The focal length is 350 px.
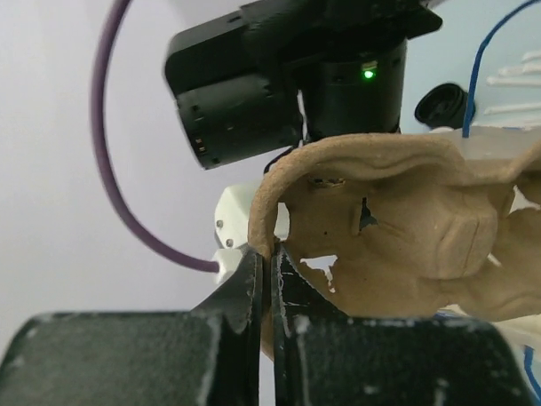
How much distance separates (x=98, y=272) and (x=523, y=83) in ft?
2.698

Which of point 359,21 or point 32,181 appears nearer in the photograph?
point 359,21

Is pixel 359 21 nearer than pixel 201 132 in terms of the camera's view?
Yes

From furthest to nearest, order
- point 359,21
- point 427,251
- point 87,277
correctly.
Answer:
point 87,277 > point 427,251 > point 359,21

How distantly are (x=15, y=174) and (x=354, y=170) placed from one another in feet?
2.087

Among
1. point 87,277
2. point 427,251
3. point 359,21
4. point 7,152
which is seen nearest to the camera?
point 359,21

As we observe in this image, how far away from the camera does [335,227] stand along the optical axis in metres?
0.186

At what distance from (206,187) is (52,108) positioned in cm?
30.2

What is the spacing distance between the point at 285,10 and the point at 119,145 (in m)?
0.575

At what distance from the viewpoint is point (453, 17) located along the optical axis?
774mm

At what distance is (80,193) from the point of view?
2.033 feet

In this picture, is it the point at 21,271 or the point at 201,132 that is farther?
the point at 21,271

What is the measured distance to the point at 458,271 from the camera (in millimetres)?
174

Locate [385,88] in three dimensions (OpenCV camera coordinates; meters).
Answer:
(0.059, -0.059, 0.177)

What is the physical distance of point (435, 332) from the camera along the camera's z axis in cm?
3.3

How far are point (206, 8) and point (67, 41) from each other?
272mm

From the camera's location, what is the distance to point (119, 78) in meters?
0.647

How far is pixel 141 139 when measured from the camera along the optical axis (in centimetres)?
66.9

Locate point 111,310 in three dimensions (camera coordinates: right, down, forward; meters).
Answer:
(-0.298, 0.202, 0.645)

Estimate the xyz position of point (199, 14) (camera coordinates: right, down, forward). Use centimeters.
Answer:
(-14.3, -38.0, 70.2)

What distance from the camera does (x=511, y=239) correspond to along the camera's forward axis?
0.209 meters

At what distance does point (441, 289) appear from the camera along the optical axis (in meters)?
0.184

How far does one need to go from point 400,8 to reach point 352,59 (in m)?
0.029
